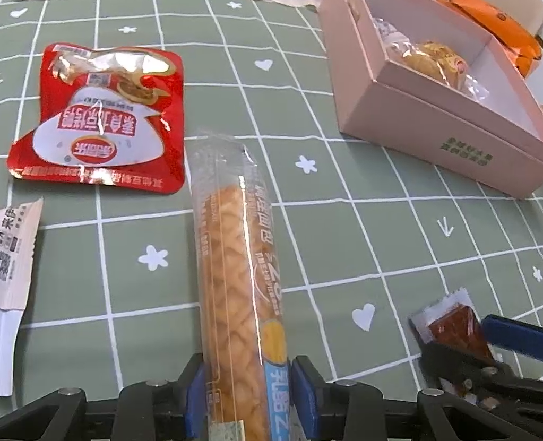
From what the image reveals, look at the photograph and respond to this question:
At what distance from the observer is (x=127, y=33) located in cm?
26.5

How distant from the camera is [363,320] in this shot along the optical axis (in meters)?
0.196

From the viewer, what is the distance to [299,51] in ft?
1.025

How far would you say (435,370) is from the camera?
17.9cm

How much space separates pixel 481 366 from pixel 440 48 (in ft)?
0.905

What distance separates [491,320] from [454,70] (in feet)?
0.683

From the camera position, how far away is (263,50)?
0.973ft

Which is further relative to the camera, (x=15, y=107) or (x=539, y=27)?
(x=539, y=27)

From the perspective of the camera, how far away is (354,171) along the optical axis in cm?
25.3

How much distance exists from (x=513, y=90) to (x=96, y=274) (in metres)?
0.401

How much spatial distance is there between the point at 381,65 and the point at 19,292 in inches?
8.88

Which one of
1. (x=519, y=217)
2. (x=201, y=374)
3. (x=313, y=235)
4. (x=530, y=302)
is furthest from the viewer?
(x=519, y=217)

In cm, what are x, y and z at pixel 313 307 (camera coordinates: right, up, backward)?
(2.1, -4.2, -19.1)

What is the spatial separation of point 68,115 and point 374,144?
19.9 centimetres

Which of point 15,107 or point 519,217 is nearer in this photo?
point 15,107

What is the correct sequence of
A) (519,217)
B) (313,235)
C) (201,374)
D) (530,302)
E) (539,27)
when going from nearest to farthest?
(201,374)
(313,235)
(530,302)
(519,217)
(539,27)

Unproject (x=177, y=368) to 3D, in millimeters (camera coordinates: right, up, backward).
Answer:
(-39, -62, -155)

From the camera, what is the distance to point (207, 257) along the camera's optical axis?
5.83 inches

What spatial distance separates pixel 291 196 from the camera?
224mm

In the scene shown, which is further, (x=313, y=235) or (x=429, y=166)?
(x=429, y=166)

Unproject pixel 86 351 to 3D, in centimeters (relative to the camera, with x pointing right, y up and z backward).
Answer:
(-7.7, -5.3, -14.6)

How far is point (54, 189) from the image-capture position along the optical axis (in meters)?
0.181

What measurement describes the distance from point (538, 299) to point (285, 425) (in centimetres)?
24.8
